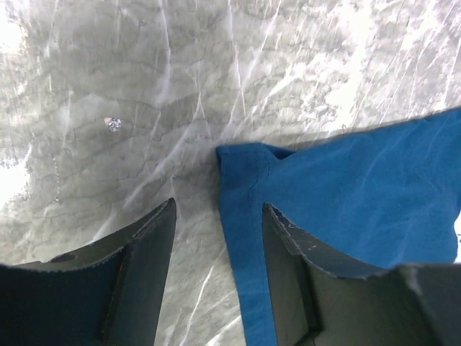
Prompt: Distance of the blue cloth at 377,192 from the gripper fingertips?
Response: around 146 mm

